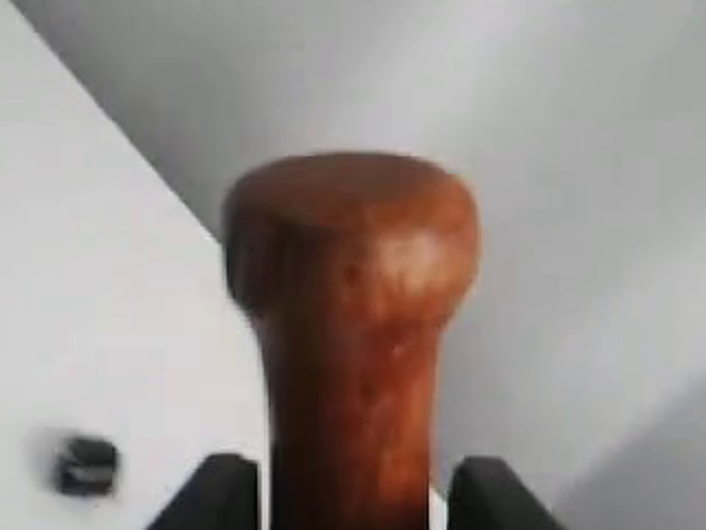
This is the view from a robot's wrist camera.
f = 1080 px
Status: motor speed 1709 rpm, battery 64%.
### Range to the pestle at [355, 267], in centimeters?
9.8 cm

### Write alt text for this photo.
A rounded wooden handle stands upright between two dark gripper fingers against a pale background.

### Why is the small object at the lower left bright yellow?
It isn't yellow; it's dark, nearly black.

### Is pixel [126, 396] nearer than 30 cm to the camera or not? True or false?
false

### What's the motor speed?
1709 rpm

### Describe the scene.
A glossy brown wooden object with a rounded, flat-topped end rises between two dark gripper fingers. Behind it are a white surface on the left and a grey area on the right, split by a diagonal edge. A small, blurry dark object sits at the lower left.

